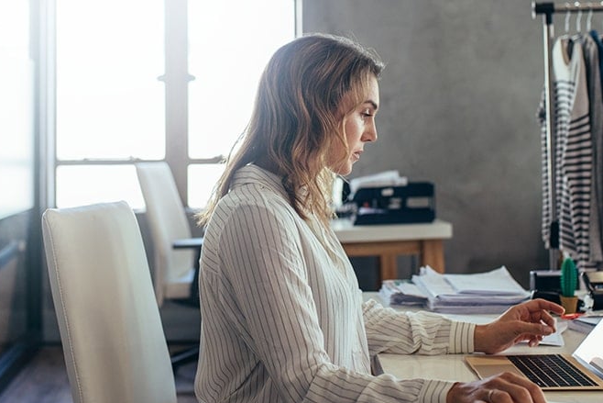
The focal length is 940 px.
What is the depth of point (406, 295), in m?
2.041
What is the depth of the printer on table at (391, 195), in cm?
377.3
